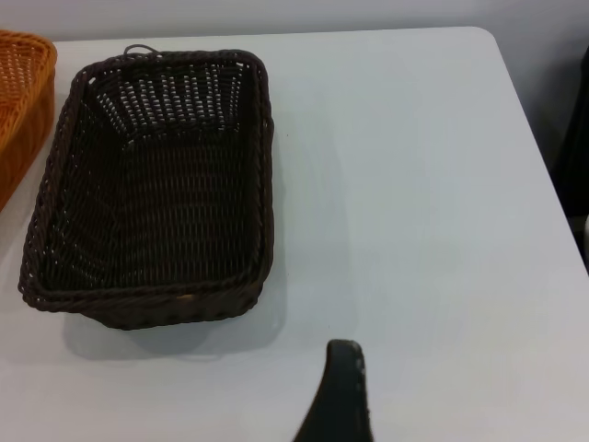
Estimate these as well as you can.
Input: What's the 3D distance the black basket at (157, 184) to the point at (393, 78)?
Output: Approx. 328 millimetres
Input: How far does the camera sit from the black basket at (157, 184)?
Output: Approx. 618 millimetres
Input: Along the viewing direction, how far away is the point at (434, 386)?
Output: Approx. 482 millimetres
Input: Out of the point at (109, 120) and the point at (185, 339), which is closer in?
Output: The point at (185, 339)
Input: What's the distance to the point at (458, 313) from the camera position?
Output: Approx. 520 millimetres
